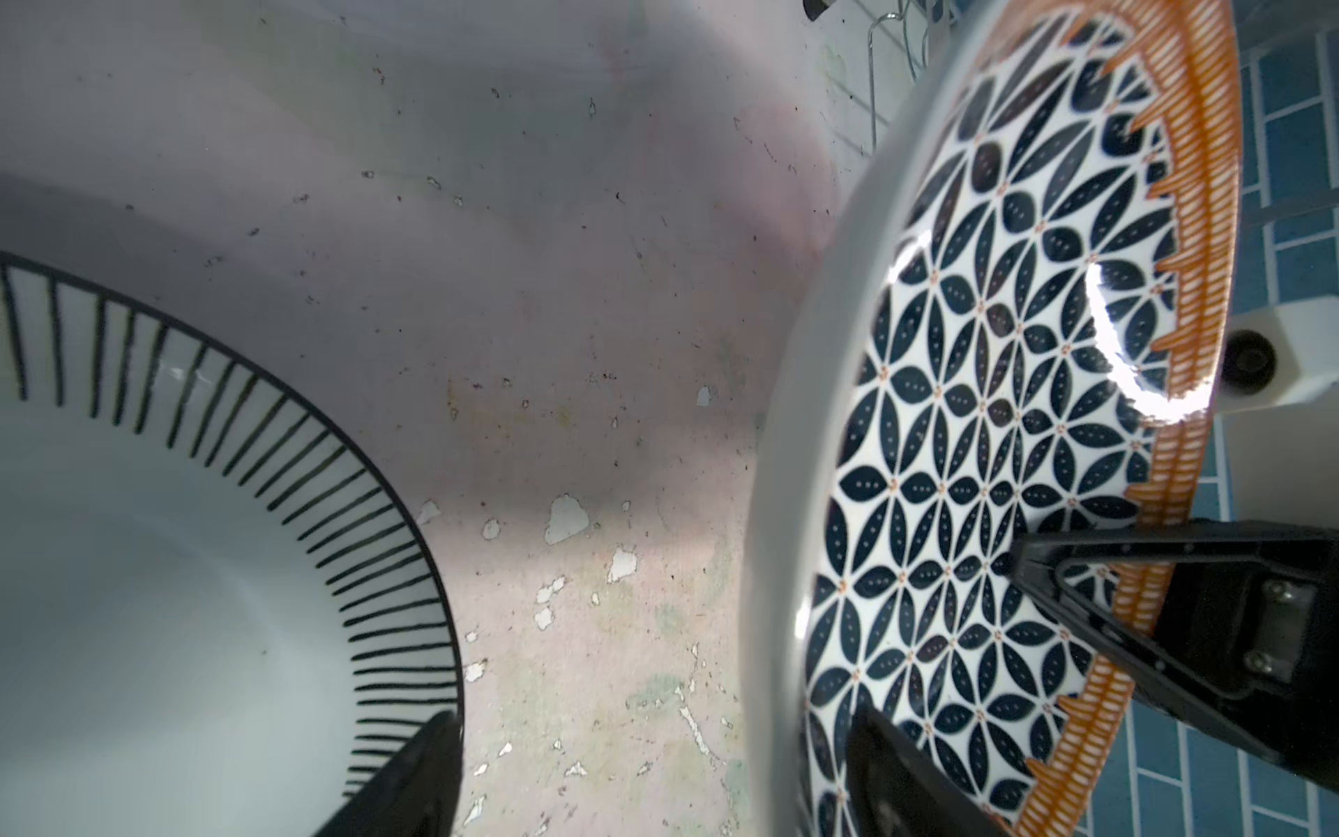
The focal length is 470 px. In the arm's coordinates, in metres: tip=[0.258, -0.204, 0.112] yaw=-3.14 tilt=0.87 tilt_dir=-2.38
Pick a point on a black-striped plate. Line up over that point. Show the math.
Black-striped plate: at (230, 655)
Going straight down, the gripper lands at: (478, 616)
Error right in the picture ~ -0.068 m
Error up in the picture ~ 0.001 m
Picture right, in the arm's axes = (cos(yaw), sin(yaw)) = (cos(-3.14), sin(-3.14)) = (-1.000, -0.002)
Picture up, in the arm's axes = (-sin(yaw), cos(yaw)) = (0.002, -1.000)
Move = error right * picture right + error up * picture up = -0.068 * (-1.000, -0.002) + 0.001 * (0.002, -1.000) = (0.068, -0.001) m
New position = tip + move = (0.258, -0.204) + (0.068, -0.001) = (0.326, -0.205) m
Distance to move = sqrt(0.068**2 + (-0.001)**2) = 0.068 m
Already lined up (within 0.02 m)? 0.068 >= 0.02, so no
